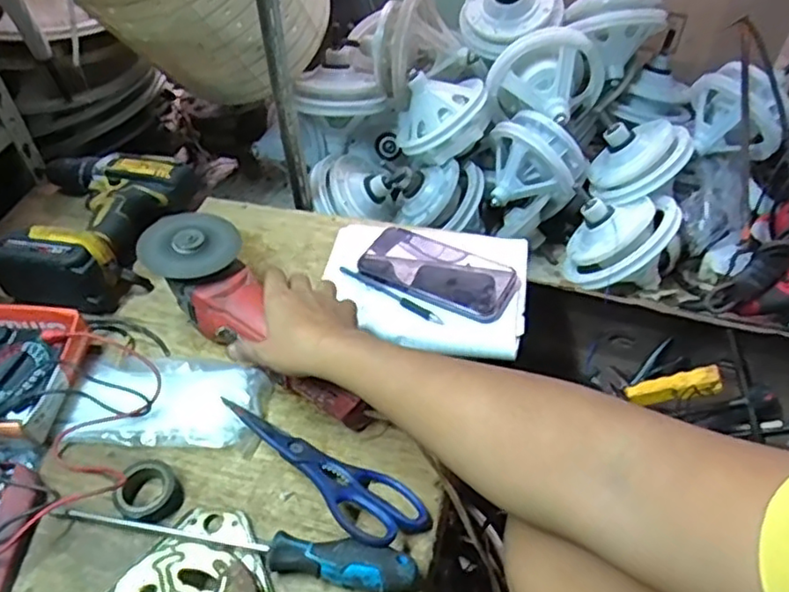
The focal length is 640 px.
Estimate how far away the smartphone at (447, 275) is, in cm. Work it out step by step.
Opposite edges: (367, 247), (510, 301)
Real size across the line of sight ~ 16.5 cm
Size in pixels = sqrt((510 - 367)**2 + (301 - 247)**2) = 153 px
Depth = focal length * real size / size in pixels = 640 * 16.5 / 153 = 69.0 cm
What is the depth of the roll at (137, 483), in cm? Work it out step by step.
Opposite edges: (112, 494), (184, 494)
Real size across the line of sight ~ 6.0 cm
Size in pixels = 184 - 112 = 72 px
Depth = focal length * real size / size in pixels = 640 * 6.0 / 72 = 53.3 cm
